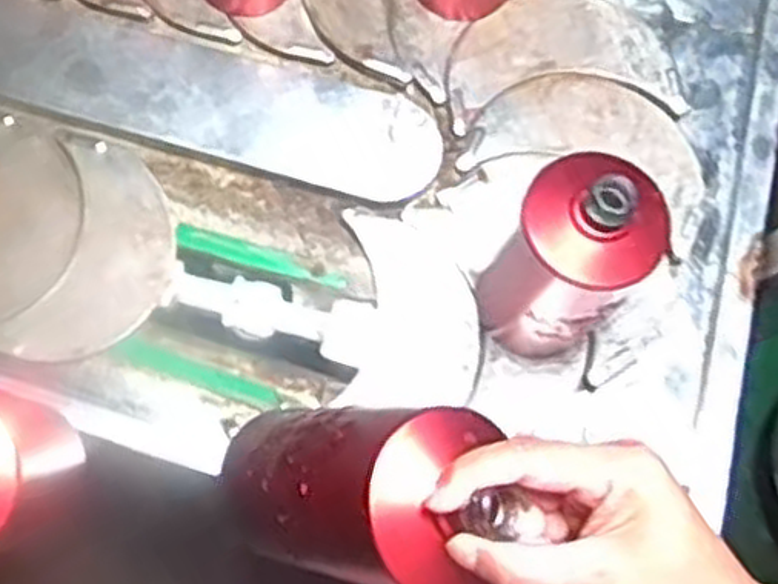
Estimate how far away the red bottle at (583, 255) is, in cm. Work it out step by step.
Endpoints: (485, 333), (647, 174)
Actual span ≈ 14.4 cm
Apparent span = √((647 - 485)² + (333 - 174)²) = 227 px
Focal length ≈ 1050 px
Distance = focal length × actual span / apparent span = 1050 × 14.4 / 227 = 66.6 cm
